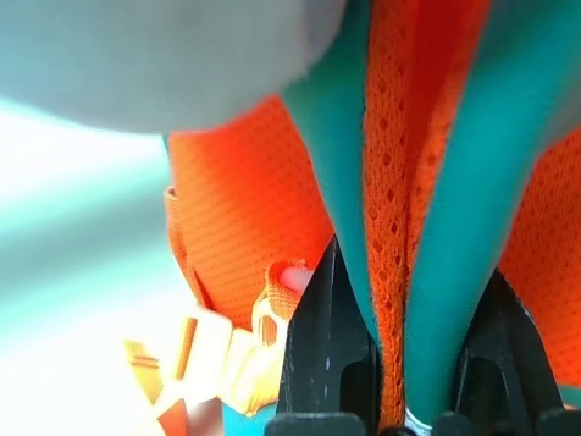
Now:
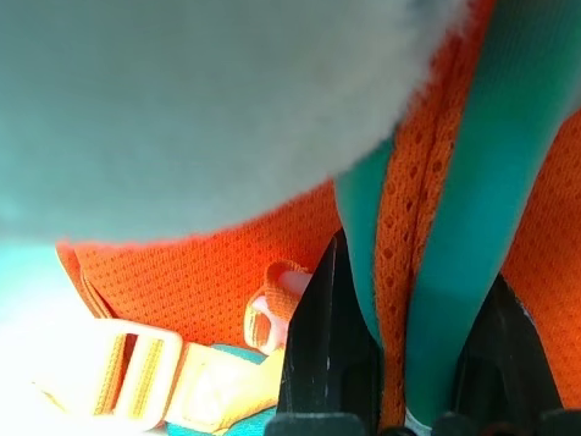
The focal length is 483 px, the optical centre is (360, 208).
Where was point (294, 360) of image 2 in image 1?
on the gripper
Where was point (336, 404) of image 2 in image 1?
on the gripper
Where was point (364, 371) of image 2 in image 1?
on the gripper
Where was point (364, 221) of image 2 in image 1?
moved
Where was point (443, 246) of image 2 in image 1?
moved
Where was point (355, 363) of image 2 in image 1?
on the gripper
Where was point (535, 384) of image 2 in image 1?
on the gripper
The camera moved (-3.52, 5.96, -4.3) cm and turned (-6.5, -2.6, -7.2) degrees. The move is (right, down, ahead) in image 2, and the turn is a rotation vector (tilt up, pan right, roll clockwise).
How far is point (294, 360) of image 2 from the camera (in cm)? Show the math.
In image 1: it moves with the camera, so can't triangulate
Estimated depth ≈ 8.0 cm
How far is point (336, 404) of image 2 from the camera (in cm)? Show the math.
In image 1: it moves with the camera, so can't triangulate
Estimated depth ≈ 7.1 cm
